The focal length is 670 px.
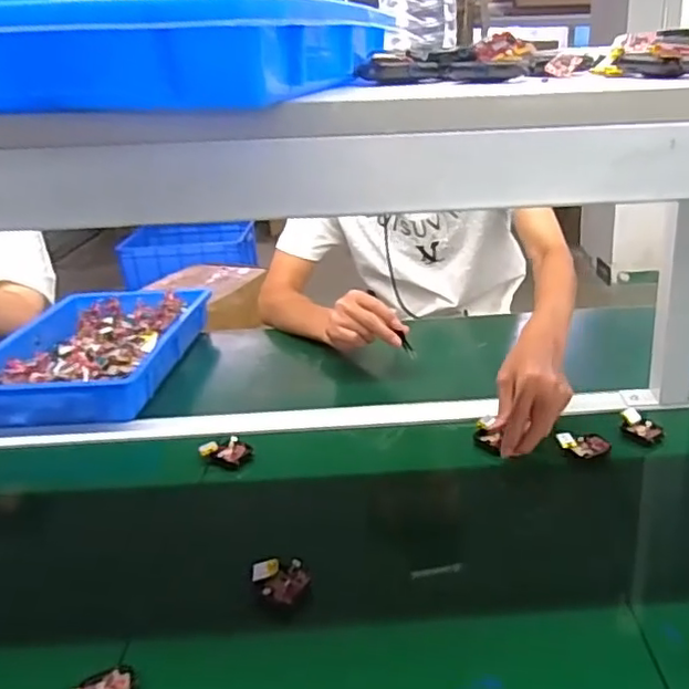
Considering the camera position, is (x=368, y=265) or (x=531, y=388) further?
(x=368, y=265)

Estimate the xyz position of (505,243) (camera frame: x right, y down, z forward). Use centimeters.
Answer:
(28.7, -17.9, 114.1)

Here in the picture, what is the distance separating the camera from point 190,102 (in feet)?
0.934

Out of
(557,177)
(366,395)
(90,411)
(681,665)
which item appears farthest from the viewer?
(366,395)

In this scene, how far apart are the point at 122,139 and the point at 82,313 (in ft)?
2.847

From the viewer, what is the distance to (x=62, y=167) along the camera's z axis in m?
0.340

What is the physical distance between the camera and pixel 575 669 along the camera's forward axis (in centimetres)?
49.7

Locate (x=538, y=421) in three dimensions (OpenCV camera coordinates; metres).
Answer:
(0.214, 0.084, 0.719)

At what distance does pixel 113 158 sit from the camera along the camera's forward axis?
0.331 meters

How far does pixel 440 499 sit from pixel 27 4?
1.092 meters

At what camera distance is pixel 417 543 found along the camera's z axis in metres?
1.226

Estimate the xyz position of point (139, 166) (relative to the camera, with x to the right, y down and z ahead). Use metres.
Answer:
(-0.096, -0.086, 0.328)

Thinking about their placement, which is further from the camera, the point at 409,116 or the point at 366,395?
the point at 366,395

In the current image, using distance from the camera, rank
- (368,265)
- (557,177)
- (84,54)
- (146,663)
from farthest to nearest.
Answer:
(368,265), (146,663), (557,177), (84,54)

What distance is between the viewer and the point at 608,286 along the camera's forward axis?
8.860ft

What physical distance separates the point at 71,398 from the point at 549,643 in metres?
0.622

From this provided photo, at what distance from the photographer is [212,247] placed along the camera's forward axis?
2.869m

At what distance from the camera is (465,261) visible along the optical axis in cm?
112.8

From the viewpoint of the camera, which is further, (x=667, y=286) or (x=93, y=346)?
(x=93, y=346)

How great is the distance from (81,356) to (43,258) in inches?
12.83

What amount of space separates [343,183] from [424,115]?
5.1 centimetres

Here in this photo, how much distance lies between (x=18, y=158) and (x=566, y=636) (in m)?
0.489

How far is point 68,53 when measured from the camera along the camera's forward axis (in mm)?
281
